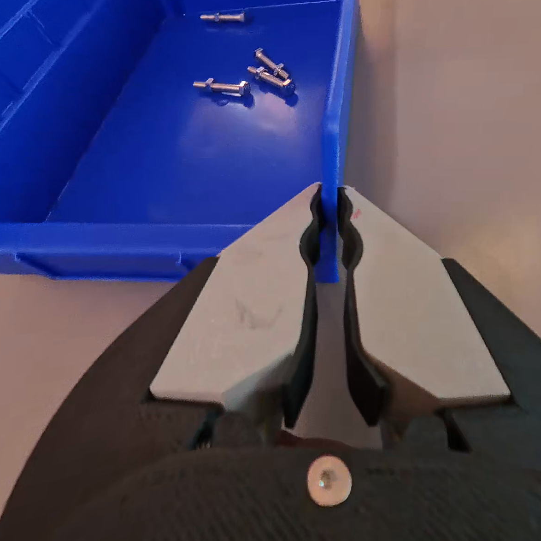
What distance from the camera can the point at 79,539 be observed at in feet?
0.18

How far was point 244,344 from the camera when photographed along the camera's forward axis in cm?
7.7

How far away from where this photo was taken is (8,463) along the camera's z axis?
198 millimetres

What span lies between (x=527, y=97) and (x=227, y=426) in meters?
0.26

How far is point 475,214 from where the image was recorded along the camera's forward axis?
179 millimetres

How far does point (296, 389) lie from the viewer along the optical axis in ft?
0.26

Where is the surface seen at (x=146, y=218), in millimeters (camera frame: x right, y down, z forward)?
(-70, -34, 236)

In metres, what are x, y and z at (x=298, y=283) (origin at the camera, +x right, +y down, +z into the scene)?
(0.008, 0.002, 0.088)

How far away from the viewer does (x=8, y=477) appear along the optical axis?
0.20m

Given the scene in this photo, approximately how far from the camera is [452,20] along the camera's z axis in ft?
0.82

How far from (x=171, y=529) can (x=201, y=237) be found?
0.11 m

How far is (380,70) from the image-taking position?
0.25 m

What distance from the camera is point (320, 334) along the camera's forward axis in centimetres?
17.8

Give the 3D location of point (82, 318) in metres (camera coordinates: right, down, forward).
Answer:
(-0.094, 0.022, 0.221)
